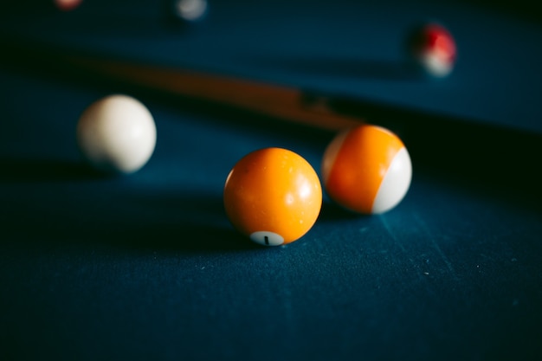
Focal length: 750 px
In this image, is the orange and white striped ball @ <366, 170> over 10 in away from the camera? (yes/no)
yes
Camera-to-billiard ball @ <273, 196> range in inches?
approx. 17.2 in
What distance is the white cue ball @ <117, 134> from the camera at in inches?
approx. 20.3 in
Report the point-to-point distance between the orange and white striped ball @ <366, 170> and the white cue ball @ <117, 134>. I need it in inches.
approx. 6.9 in
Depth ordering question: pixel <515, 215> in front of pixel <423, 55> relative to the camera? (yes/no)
yes
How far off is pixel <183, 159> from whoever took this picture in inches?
approx. 22.4 in
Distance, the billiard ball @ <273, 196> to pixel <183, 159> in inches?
approx. 6.0 in
